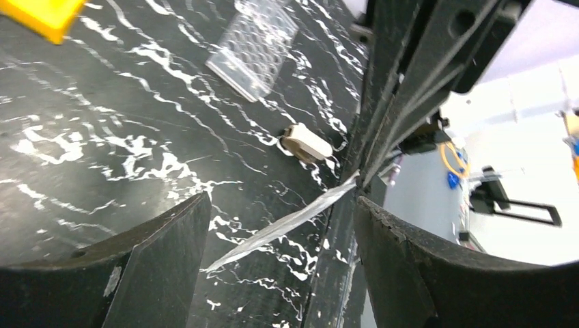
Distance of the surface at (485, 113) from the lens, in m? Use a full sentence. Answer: From the lens, the surface at (485, 113) is about 0.390 m away.
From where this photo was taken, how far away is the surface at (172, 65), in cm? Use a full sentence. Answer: From the lens, the surface at (172, 65) is about 32.0 cm away.
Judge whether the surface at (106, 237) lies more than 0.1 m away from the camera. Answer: yes
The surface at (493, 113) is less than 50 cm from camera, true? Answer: yes
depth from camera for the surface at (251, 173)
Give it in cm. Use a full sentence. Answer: The surface at (251, 173) sits 36.6 cm from the camera.
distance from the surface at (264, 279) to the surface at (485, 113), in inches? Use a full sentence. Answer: The distance from the surface at (264, 279) to the surface at (485, 113) is 14.1 in.
